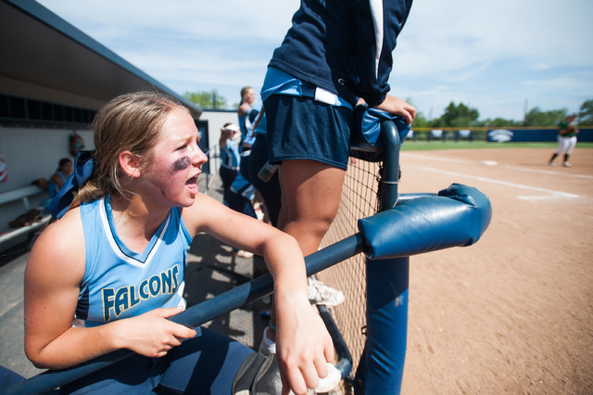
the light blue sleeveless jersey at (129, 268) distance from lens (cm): 87
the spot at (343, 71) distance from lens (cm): 104
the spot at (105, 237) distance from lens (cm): 84
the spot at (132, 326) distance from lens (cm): 74
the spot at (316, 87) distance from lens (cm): 98
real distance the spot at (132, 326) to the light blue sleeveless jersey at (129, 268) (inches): 7
